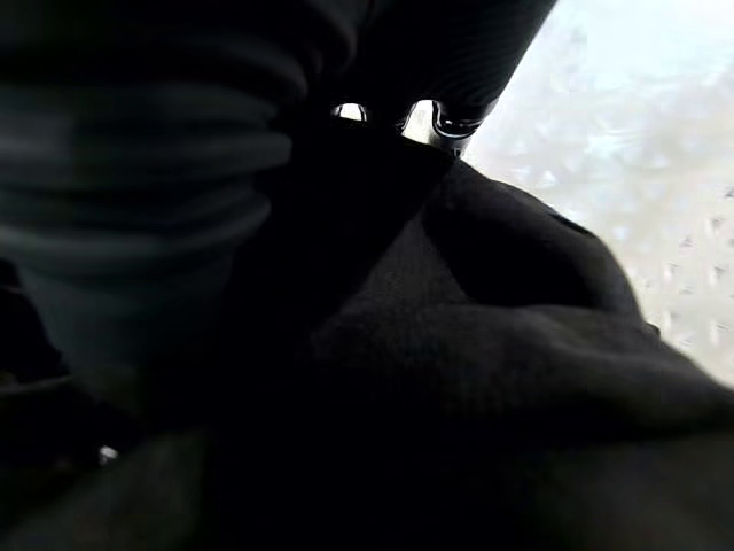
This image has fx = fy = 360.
Prompt: distance camera the point at x=102, y=362
Measure in inches.
Response: 2.4 inches.

Prompt: Could you work out the distance between the point at x=102, y=362 and the point at x=174, y=281? Measure in inches.
Response: 0.8 inches.

Prompt: Distance of the point at x=143, y=310 from the lens? Measure in inches.
Response: 2.2 inches.

Prompt: What's the depth of the point at x=33, y=273 in this frame? Measure in inches.
Response: 2.1 inches.

Prompt: Depth reading at the point at x=551, y=352? Measure in inches.
Response: 2.2 inches.

Prompt: How far is the point at x=666, y=365 from where the picture was taken? Measure in inches.
Response: 2.2 inches.

